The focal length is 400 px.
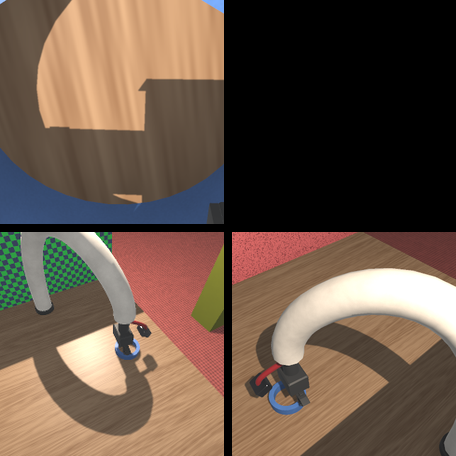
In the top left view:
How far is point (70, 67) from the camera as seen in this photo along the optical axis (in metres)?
0.10

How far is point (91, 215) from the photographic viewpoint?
0.403ft

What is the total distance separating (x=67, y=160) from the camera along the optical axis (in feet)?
0.39

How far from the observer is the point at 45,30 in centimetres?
9.9

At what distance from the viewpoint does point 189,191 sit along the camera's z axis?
12.2 centimetres

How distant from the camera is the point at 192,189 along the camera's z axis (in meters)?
0.12

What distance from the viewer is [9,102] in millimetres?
111

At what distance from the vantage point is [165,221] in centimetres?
11.7
